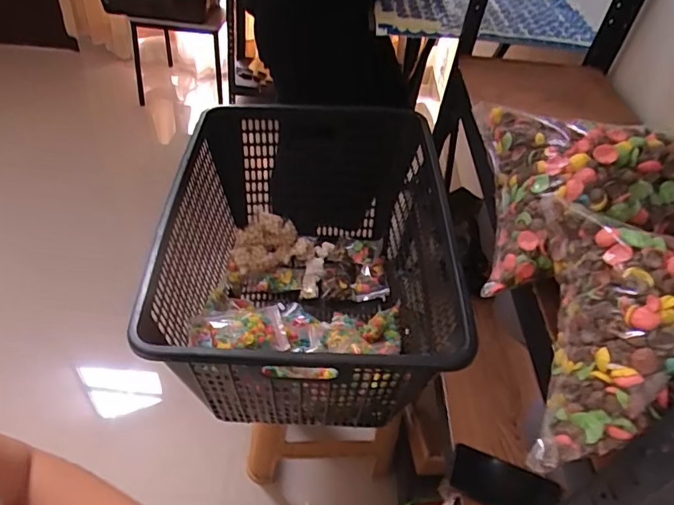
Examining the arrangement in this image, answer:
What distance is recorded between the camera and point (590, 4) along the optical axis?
1266 millimetres

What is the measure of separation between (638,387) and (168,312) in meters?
0.58

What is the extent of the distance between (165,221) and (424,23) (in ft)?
2.41

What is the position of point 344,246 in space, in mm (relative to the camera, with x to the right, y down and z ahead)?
(13, -12, 1103)

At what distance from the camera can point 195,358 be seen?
1.872ft

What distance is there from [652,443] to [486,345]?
0.65m

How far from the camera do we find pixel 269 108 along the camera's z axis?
964mm

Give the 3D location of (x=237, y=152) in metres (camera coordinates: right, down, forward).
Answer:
(-0.206, -0.204, 1.014)

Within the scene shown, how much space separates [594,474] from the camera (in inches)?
17.14

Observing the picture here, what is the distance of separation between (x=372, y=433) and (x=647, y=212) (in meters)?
0.80

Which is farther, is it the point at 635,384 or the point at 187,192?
the point at 187,192

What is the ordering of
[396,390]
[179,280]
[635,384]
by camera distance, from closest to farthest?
[635,384], [396,390], [179,280]

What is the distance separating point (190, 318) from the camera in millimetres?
791

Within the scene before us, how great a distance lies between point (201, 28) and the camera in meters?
2.37

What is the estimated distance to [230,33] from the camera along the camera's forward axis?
2.47 meters

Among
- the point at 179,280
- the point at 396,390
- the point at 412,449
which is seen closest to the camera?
the point at 396,390

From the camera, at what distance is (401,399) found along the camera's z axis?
74.0cm

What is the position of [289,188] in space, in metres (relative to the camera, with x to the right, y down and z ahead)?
(-0.109, -0.142, 1.121)

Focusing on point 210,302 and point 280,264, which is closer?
point 210,302

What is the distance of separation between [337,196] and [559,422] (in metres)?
0.79

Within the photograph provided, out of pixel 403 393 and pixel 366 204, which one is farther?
pixel 366 204

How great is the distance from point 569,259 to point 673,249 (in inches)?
3.27

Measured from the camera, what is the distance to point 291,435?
1.11 m
